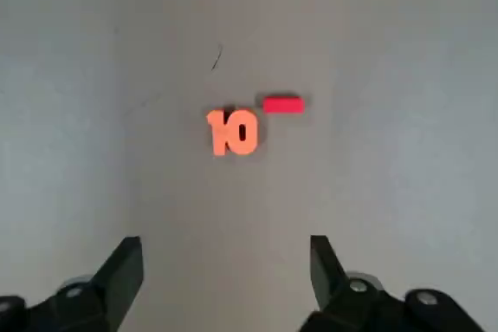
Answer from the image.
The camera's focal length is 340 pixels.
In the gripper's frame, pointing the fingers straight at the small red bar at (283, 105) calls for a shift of 4 cm right and 6 cm up.
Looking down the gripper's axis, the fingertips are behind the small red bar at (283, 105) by 12 cm.
